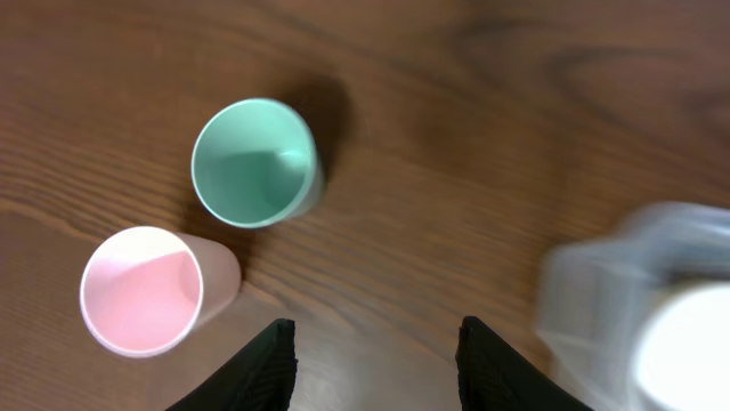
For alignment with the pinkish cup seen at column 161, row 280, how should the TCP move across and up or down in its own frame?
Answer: left: 6.2 inches, down: 4.1 inches
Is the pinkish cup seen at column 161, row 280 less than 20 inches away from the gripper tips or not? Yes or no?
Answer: yes
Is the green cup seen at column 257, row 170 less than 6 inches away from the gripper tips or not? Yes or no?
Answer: no
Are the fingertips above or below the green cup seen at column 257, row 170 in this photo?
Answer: below
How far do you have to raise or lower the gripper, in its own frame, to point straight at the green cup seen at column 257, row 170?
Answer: down: 1.3 inches
